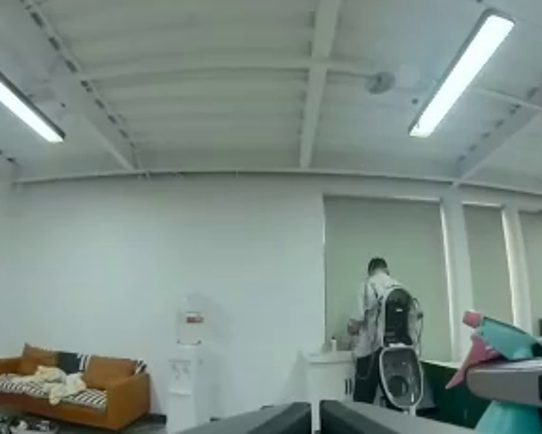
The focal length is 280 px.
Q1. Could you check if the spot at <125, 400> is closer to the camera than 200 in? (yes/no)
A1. yes

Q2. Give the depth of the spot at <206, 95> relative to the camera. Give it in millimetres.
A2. 2307 mm

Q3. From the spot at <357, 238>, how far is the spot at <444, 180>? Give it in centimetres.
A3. 126 cm

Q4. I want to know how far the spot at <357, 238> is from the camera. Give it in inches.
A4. 119 in

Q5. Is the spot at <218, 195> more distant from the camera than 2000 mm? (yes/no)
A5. yes

